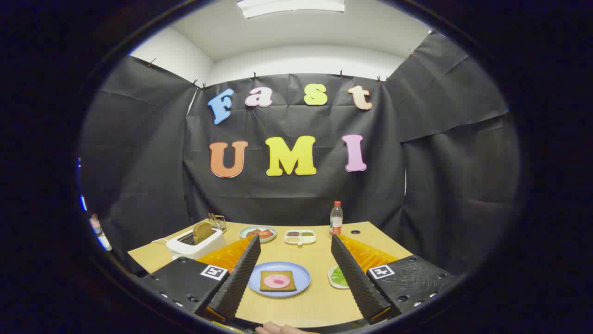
Camera distance of the small white tray at (x=331, y=277)? Give it in centimetres. Reply in plain English.
=> It's about 35.9 cm away.
Which has more distance from the camera: the white toaster at (x=196, y=249) or the red cap at (x=337, y=203)? Reply in plain English.
=> The more distant is the red cap.
For the white divided tray at (x=299, y=237) and the blue plate at (x=301, y=278), whose distance to the camera is larger? Reply in plain English.
=> the white divided tray
From this vantage point, how far off is the pale dish at (x=260, y=230)? Give it in centimetres. Reply in plain English.
=> Approximately 76.2 cm.
How far do you reckon the white divided tray at (x=299, y=237) is from the small white tray at (x=331, y=277)? Give it in centimetres. Reply in plain English.
=> Roughly 35.5 cm in a straight line.
